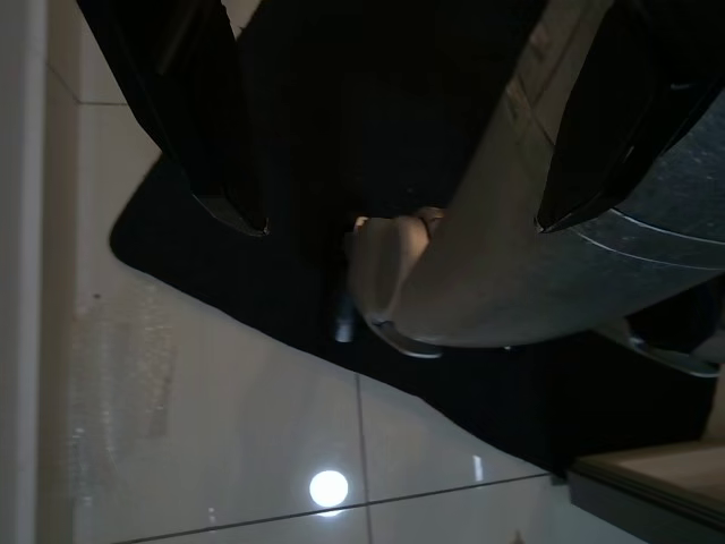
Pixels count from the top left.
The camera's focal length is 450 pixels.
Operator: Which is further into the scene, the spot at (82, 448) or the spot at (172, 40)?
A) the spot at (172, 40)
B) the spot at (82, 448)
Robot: B)
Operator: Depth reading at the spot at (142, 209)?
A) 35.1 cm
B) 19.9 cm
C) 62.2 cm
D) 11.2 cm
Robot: C)
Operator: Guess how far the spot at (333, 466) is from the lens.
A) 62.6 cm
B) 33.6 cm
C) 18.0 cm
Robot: A)
